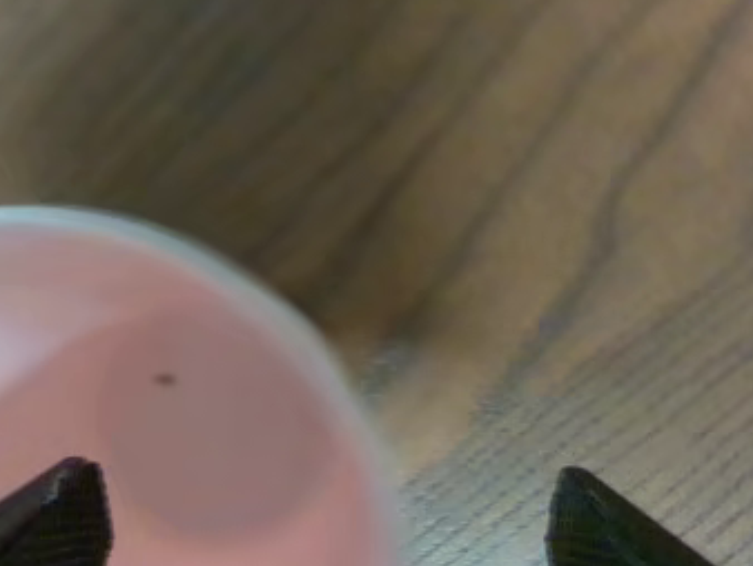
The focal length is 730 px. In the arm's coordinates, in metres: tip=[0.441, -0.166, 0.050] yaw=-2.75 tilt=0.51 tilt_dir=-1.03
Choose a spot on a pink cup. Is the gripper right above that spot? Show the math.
Pink cup: pixel (214, 411)
Where the gripper would land: (342, 446)
Error right in the picture ≈ -0.027 m
Error up in the picture ≈ 0.007 m
Picture right, in the arm's axes = (cos(yaw), sin(yaw)) = (cos(-2.75), sin(-2.75)) = (-0.924, -0.382)
Picture up, in the arm's axes = (-sin(yaw), cos(yaw)) = (0.382, -0.924)
Move = error right · picture right + error up · picture up = -0.027 · (-0.924, -0.382) + 0.007 · (0.382, -0.924) = (0.028, 0.004) m
New position = tip + move = (0.441, -0.166) + (0.028, 0.004) = (0.469, -0.162) m
Distance to move = √(0.028² + 0.004²) = 0.028 m
Lined up (within 0.02 m)? 0.028 ≥ 0.02, so no
